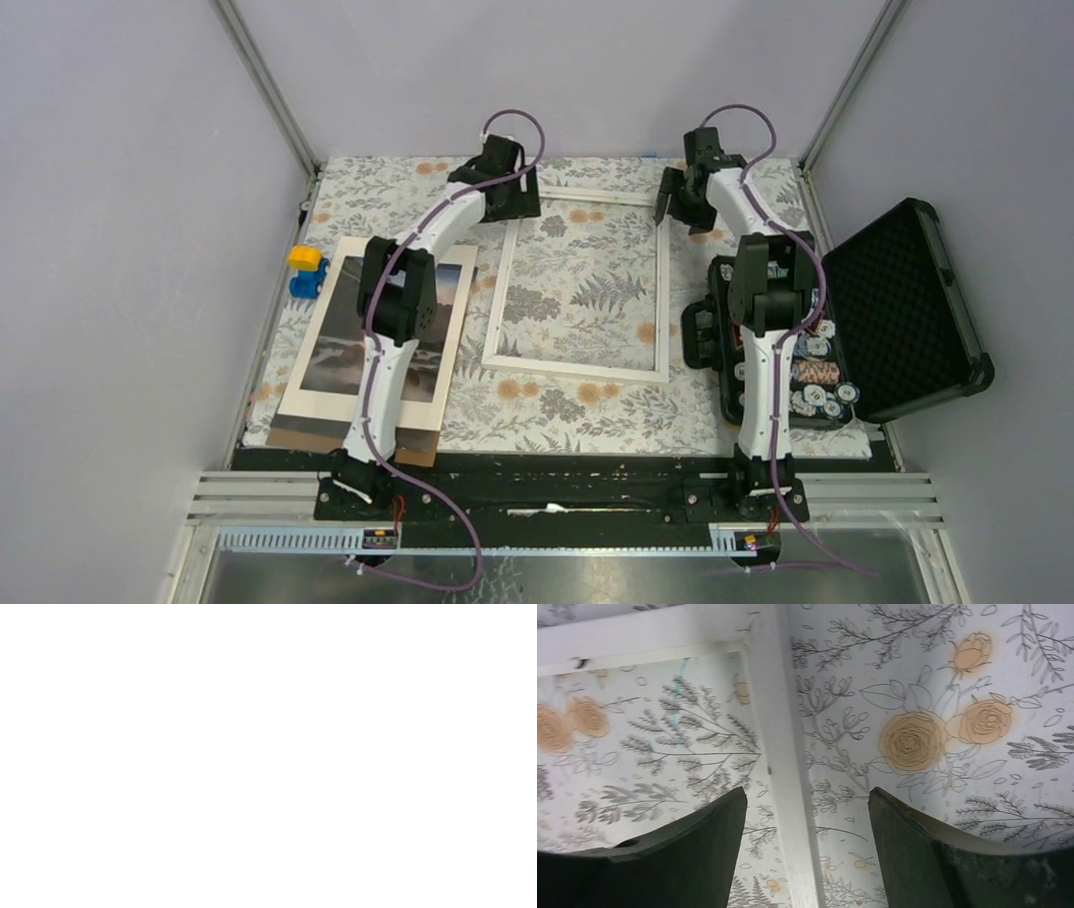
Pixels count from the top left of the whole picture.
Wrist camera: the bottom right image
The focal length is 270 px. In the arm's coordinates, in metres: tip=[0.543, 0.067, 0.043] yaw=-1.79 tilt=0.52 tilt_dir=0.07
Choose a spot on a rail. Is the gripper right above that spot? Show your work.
Rail: pixel (780, 731)
Going straight down, the gripper lands at: (815, 767)
Offset right in the picture ~ -0.019 m
Offset up in the picture ~ 0.027 m
Picture right, in the arm's axes = (cos(yaw), sin(yaw)) = (cos(-1.79), sin(-1.79)) = (-0.217, -0.976)
Picture up, in the arm's axes = (-sin(yaw), cos(yaw)) = (0.976, -0.217)
Move = offset right * picture right + offset up * picture up = -0.019 * (-0.217, -0.976) + 0.027 * (0.976, -0.217) = (0.030, 0.013) m
Target = tip + move = (0.543, 0.067) + (0.030, 0.013) = (0.573, 0.080) m
Distance to move = sqrt(0.030**2 + 0.013**2) = 0.033 m
Lined up (within 0.02 m)? 0.033 >= 0.02, so no
